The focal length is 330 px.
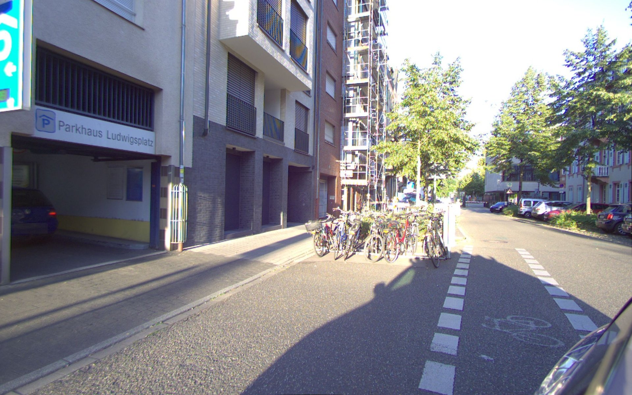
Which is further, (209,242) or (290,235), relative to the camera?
(290,235)

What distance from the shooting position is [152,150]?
7.63m

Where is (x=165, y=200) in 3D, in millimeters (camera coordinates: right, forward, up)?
(-3610, 8035, -161)

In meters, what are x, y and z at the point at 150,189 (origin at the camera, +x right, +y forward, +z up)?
(-4.14, 8.39, 0.10)

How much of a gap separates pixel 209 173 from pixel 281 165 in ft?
15.8

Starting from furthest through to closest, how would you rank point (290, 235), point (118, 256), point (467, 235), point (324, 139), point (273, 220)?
point (324, 139), point (273, 220), point (467, 235), point (290, 235), point (118, 256)

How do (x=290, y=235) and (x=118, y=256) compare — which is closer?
(x=118, y=256)

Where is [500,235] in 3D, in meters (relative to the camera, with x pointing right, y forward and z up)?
(7.41, 12.82, -1.58)

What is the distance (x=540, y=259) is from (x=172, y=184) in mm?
8906

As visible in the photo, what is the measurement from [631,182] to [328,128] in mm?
24931

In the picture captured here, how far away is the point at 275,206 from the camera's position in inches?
546

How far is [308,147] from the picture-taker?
16.4 meters

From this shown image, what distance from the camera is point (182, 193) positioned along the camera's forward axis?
801cm

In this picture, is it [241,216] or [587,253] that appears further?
[241,216]

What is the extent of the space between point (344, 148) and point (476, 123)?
854 cm

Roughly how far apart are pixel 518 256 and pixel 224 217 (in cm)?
862

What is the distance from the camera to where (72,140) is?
19.5 ft

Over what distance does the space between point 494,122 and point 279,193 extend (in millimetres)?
30768

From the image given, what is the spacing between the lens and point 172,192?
26.1 ft

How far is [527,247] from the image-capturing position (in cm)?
971

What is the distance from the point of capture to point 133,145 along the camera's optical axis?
715 cm

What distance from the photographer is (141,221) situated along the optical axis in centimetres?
863

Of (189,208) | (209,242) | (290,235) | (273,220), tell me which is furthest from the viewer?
(273,220)
